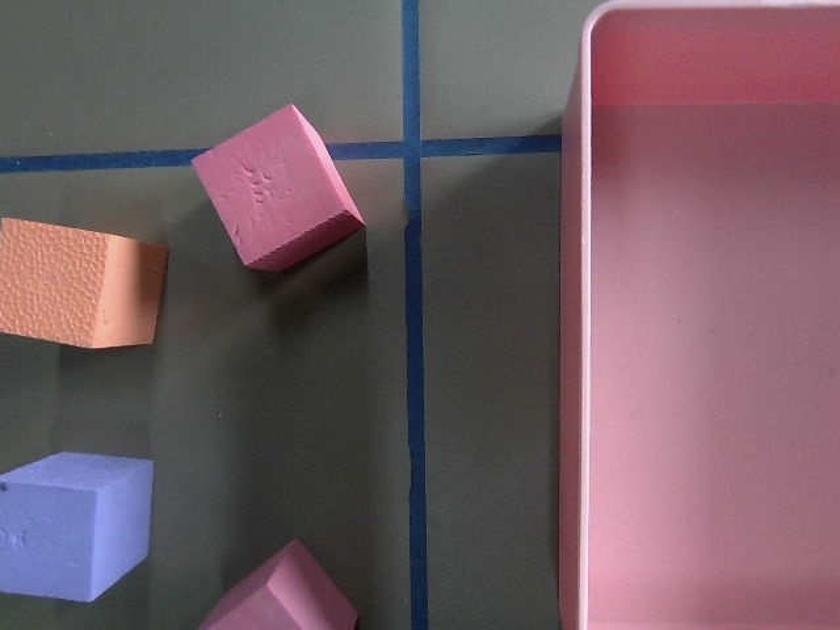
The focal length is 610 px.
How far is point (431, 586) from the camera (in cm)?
36.2
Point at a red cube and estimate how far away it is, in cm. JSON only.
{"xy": [276, 187], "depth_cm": 30.7}
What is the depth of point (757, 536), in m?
0.346
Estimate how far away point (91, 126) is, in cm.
37.2
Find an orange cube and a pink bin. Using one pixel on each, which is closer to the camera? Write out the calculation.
Orange cube: at (78, 282), depth ≈ 31.1 cm
Pink bin: at (709, 330), depth ≈ 34.7 cm
Depths: 31.1 < 34.7
Answer: orange cube
